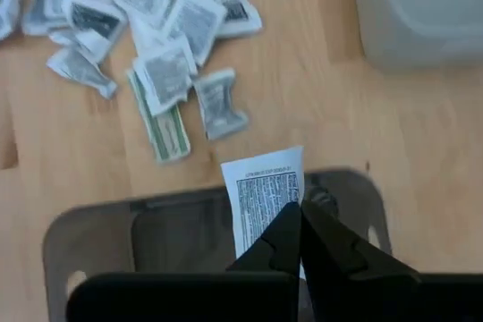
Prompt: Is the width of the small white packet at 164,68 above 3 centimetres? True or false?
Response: True.

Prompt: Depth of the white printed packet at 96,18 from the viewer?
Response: 24.2 centimetres.

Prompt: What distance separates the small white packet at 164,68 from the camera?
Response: 24.3 centimetres.

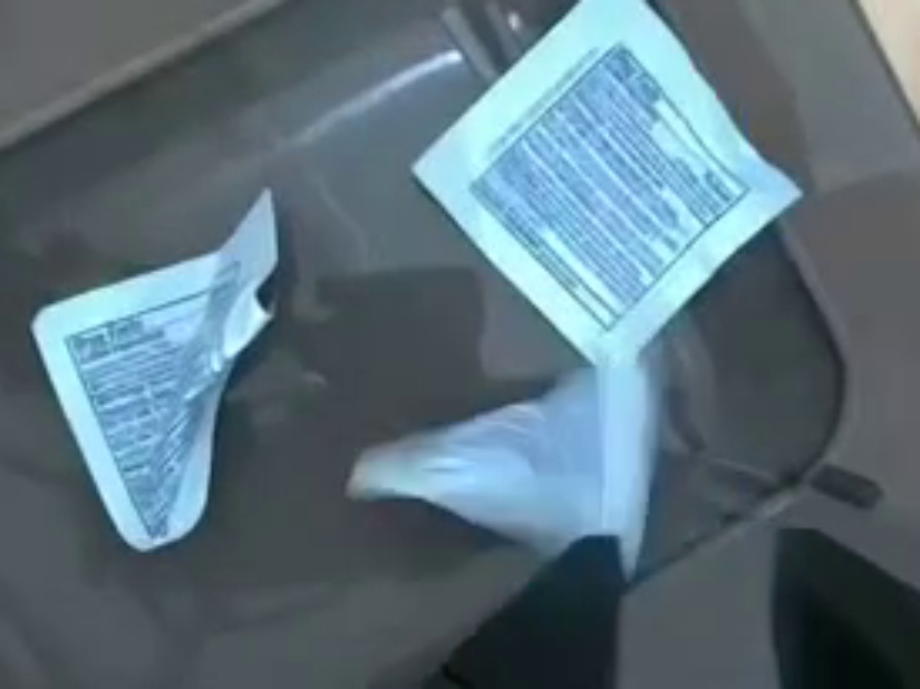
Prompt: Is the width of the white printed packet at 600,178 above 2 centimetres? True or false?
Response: True.

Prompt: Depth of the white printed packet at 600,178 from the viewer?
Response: 19.2 centimetres.

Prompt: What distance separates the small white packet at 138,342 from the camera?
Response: 17.9 centimetres.

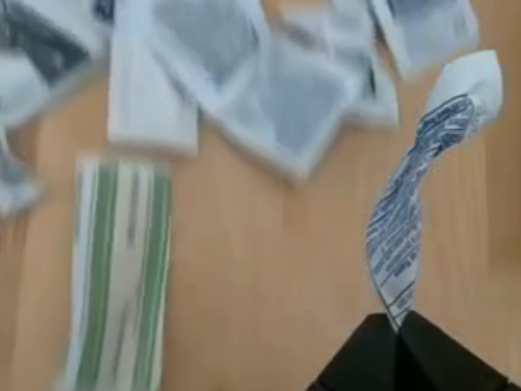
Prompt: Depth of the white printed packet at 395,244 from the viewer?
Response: 12.1 centimetres.

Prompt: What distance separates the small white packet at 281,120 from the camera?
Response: 22.2 centimetres.

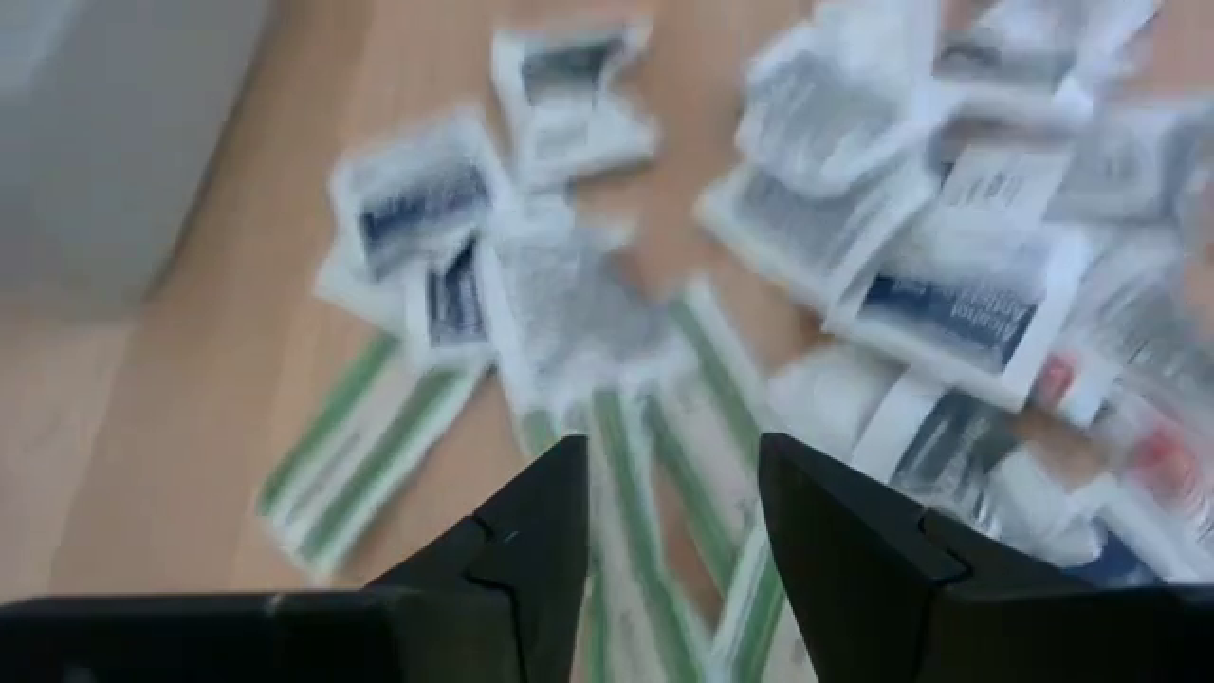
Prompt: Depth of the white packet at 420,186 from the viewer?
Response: 17.7 centimetres.

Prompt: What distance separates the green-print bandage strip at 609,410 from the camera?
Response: 15.2 centimetres.

